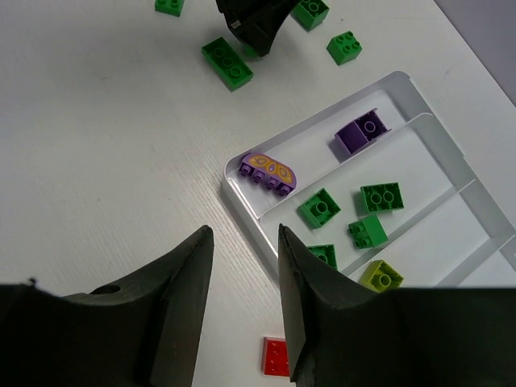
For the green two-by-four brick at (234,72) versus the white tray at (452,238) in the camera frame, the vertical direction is up.
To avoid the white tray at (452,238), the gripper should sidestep left.
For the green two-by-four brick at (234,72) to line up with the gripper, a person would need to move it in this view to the right.
